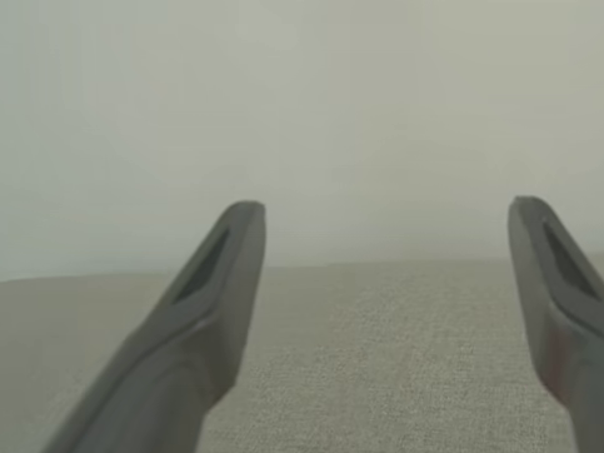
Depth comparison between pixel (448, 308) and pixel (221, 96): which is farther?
pixel (221, 96)

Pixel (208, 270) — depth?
approximately 97 millimeters

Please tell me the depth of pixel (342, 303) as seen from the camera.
approximately 404 millimeters

